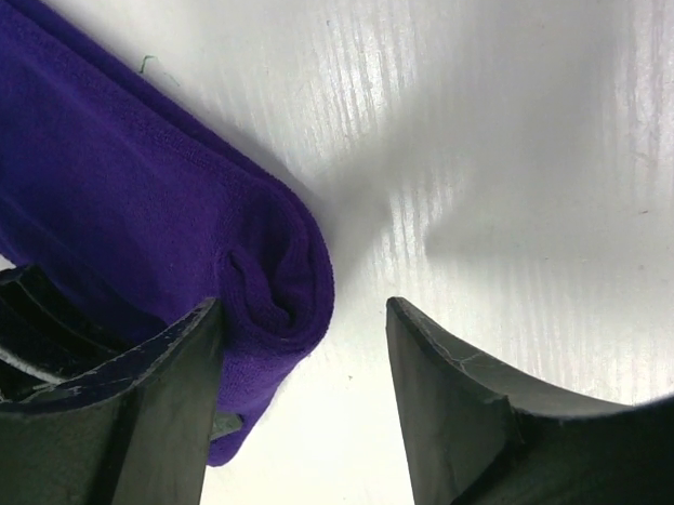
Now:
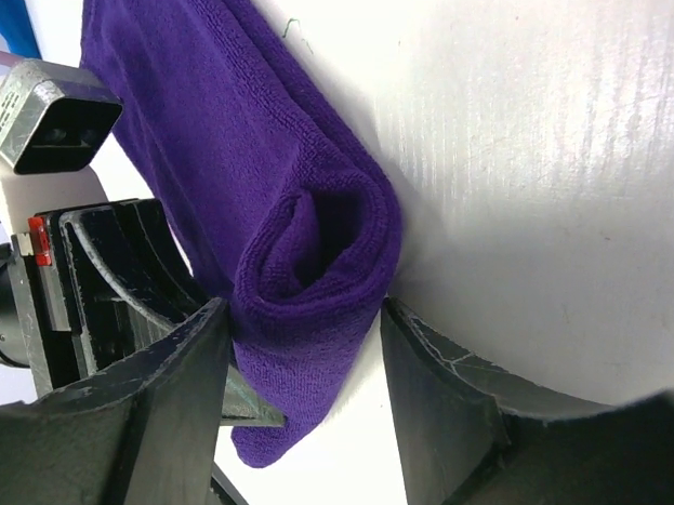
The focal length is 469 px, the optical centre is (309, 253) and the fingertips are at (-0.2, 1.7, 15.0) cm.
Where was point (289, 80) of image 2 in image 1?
[179, 121]
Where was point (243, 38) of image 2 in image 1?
[121, 91]
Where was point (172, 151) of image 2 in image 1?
[32, 205]
